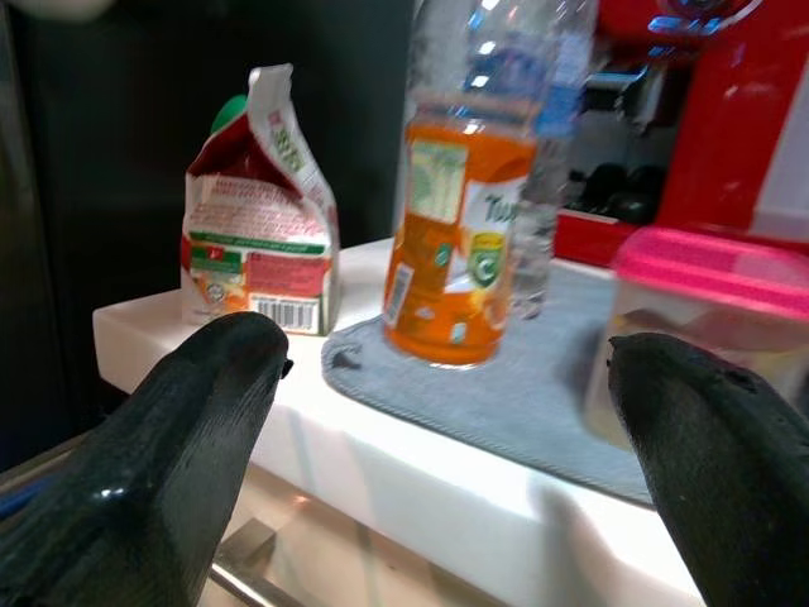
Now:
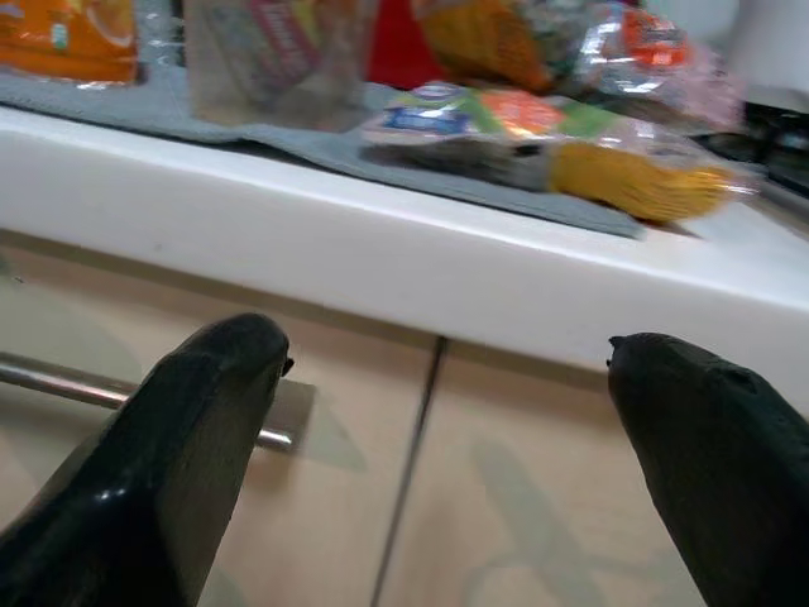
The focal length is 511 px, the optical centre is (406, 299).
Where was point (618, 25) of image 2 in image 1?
out of view
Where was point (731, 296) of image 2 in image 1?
out of view
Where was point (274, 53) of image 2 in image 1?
hidden
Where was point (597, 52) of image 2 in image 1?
out of view
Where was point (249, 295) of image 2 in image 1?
out of view
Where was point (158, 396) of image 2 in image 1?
on the gripper
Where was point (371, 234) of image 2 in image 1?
out of view
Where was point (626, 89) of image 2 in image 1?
out of view
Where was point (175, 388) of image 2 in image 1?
on the gripper
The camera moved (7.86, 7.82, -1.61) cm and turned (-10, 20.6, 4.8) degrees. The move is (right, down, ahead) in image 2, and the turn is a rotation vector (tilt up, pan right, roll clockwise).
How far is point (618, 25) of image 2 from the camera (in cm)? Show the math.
In image 1: out of view, so can't triangulate
Depth by eye ~ 19.9 cm
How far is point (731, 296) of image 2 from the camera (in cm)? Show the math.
In image 1: out of view, so can't triangulate
Depth by eye ~ 15.3 cm
